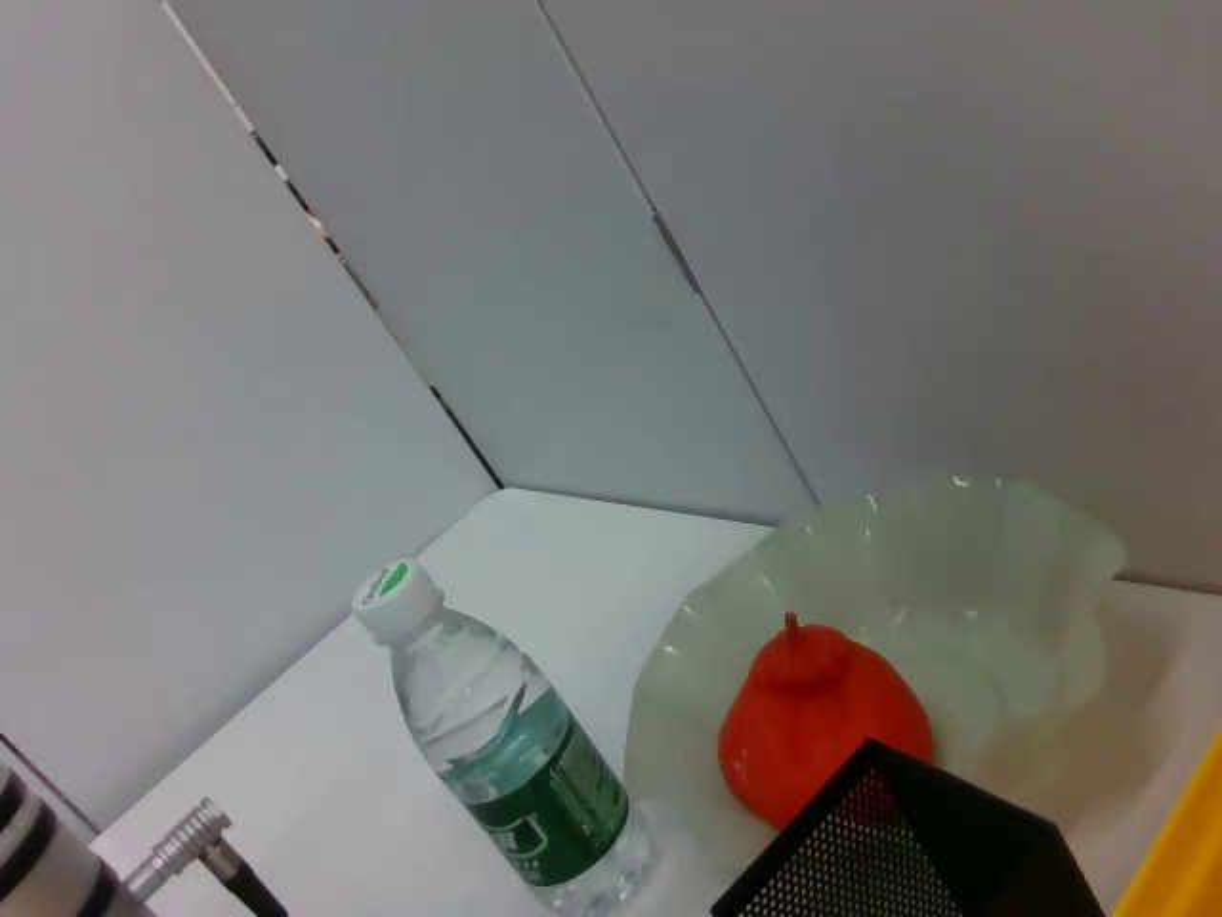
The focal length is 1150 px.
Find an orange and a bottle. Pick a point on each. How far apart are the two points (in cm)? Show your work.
Orange: at (821, 717), depth: about 45.9 cm
Bottle: at (506, 755), depth: about 47.0 cm
Gap across the image: about 12.7 cm
Depth gap = 47.0 - 45.9 = 1.1 cm
Total distance = sqrt(gap across the image^2 + depth gap^2) = sqrt(12.7^2 + 1.1^2) = 12.7 cm
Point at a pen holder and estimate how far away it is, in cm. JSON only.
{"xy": [917, 841], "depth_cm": 35.8}
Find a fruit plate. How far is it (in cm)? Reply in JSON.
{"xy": [955, 554], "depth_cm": 53.6}
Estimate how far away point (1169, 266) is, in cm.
40.1
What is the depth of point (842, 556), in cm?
56.7
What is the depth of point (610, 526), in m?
0.82
